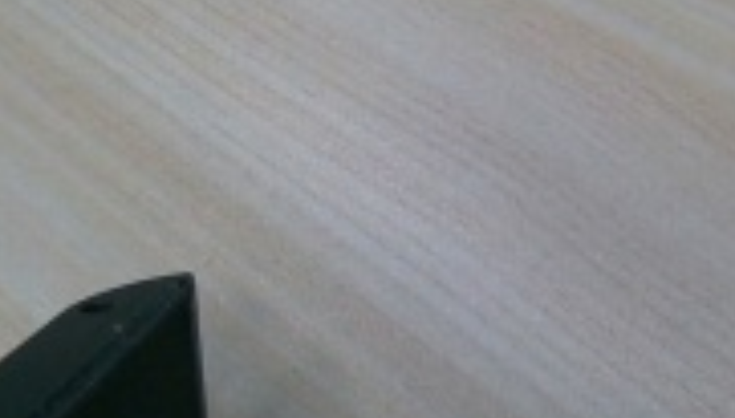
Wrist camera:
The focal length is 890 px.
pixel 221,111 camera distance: 129 millimetres
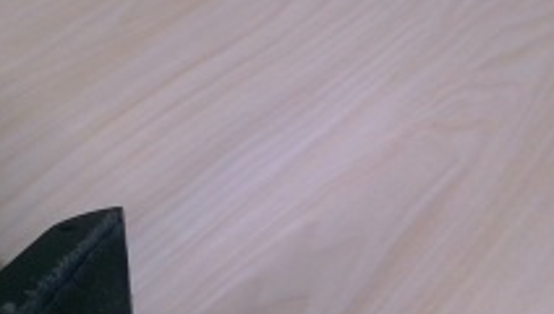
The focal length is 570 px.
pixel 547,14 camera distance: 364 millimetres
